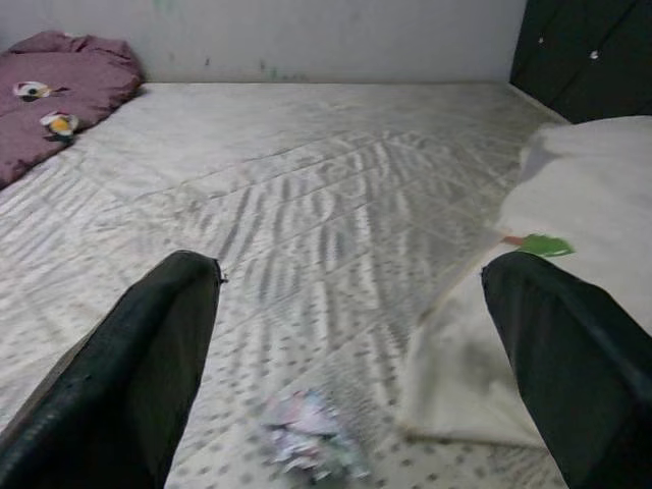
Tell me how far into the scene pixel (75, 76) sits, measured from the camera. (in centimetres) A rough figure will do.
Approximately 119 cm.

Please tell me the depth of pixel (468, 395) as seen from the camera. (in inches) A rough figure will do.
15 in, roughly.

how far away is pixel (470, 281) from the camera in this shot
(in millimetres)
That's 382 mm.

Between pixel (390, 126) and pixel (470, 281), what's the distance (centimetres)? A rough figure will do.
About 72 cm apart.

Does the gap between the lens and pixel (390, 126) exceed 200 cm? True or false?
False

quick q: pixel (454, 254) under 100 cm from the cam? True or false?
True

